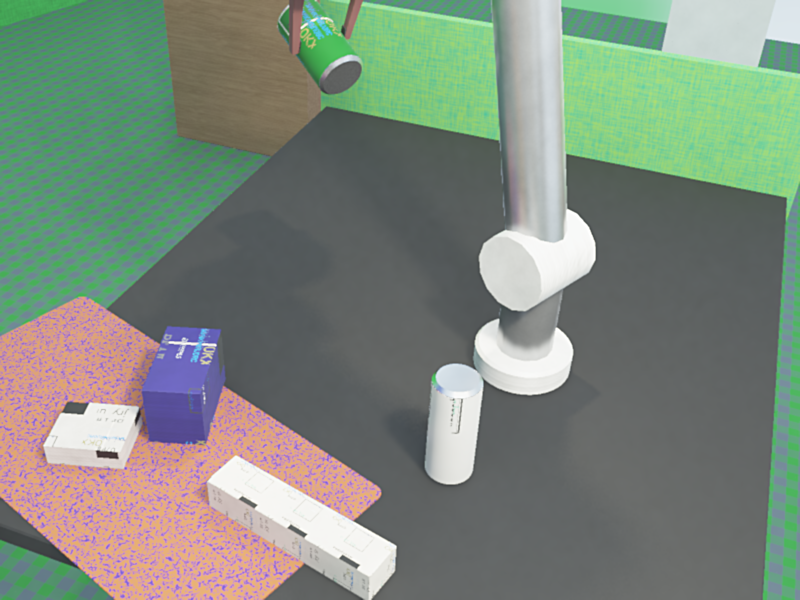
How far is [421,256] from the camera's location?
138.9 centimetres

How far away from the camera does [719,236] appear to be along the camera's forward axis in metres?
1.473

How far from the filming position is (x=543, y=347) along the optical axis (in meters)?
1.138

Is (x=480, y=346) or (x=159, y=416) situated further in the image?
(x=480, y=346)

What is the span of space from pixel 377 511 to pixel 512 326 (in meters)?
0.285

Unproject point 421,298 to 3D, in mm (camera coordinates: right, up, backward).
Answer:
(30, 2, -1302)

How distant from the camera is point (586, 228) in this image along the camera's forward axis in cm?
108.7

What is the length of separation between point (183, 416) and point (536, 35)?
55.3 centimetres

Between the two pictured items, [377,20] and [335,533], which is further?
[377,20]

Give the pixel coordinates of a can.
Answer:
(453,423)

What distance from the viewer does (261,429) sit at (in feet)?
3.527

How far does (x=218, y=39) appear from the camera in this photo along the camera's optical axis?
11.123 feet

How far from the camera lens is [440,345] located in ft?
3.996

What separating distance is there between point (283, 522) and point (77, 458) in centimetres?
25.8

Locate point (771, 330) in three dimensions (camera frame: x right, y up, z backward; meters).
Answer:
(0.509, -0.042, -1.276)

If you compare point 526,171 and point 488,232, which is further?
point 488,232

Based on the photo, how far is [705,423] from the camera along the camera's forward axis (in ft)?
3.667

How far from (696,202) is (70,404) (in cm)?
104.5
